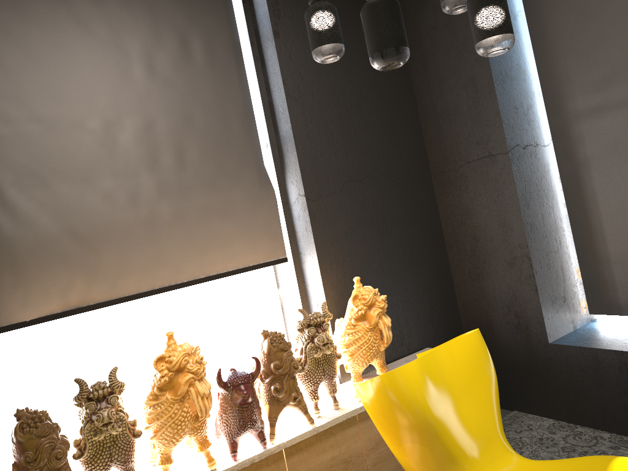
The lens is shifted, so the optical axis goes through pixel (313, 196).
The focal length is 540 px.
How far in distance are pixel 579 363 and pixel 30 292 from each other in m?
3.04

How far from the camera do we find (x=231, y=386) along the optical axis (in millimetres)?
2464

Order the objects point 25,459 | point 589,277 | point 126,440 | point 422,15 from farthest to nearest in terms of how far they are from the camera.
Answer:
point 422,15
point 589,277
point 126,440
point 25,459

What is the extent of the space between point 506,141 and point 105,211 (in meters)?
2.41

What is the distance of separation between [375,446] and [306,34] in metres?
2.50

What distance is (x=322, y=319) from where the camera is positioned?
2.78 m

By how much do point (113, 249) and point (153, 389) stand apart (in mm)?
883

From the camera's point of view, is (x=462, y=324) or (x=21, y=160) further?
(x=462, y=324)

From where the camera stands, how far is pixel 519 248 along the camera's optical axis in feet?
11.2

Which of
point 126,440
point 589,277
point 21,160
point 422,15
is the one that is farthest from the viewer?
point 422,15

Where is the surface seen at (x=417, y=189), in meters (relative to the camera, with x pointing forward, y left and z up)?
(3.86, -0.74, 0.05)

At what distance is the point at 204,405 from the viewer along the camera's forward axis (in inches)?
92.2

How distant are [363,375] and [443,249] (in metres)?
1.12

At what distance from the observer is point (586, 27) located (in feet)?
10.9

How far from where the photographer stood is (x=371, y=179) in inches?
144

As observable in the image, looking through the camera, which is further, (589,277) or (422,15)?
(422,15)

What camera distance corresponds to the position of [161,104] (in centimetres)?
316

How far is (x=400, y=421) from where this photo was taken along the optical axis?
222cm

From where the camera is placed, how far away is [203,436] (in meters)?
2.42

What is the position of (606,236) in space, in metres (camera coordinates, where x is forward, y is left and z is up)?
(3.39, -1.83, -0.25)

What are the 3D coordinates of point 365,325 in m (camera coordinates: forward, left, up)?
(2.89, -0.28, -0.69)

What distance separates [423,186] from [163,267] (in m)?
1.90

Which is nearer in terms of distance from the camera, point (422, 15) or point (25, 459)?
point (25, 459)
